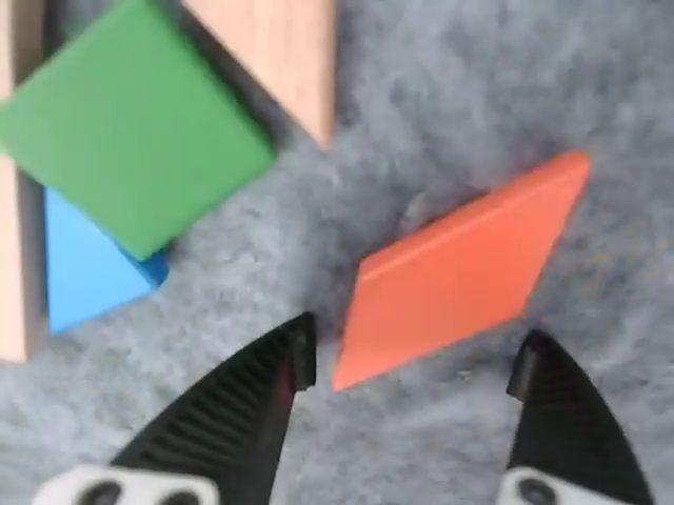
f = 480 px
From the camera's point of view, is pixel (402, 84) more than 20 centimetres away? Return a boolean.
false

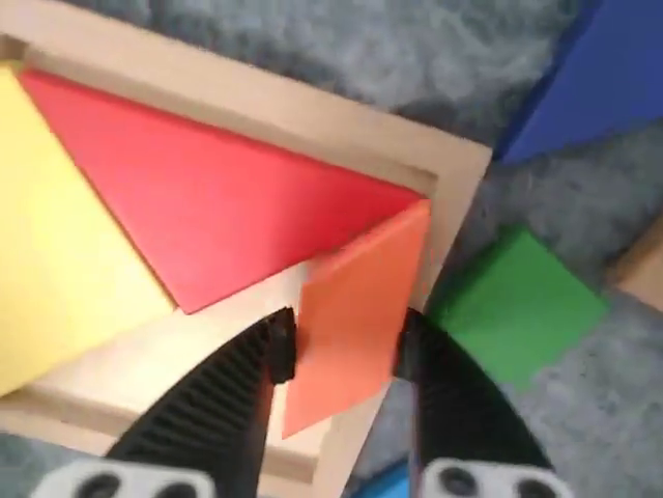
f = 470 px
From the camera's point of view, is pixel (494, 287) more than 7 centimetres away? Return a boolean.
true

